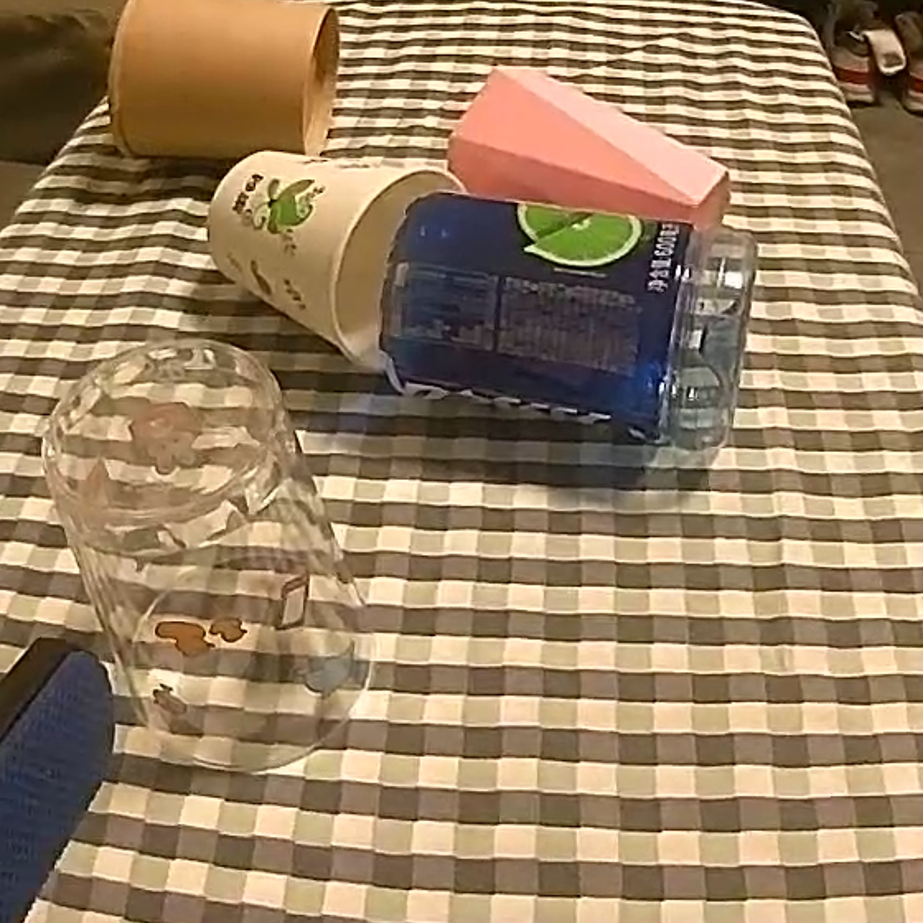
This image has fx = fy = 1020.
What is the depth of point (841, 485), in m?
0.315
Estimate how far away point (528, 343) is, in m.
0.296
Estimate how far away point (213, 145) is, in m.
0.423
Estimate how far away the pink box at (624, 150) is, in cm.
37.7
